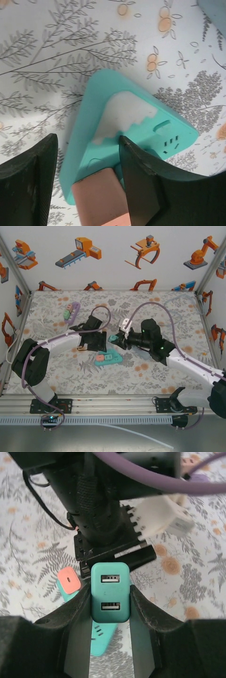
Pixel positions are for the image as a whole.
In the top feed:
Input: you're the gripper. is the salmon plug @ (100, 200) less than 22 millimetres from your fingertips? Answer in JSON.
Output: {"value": false}
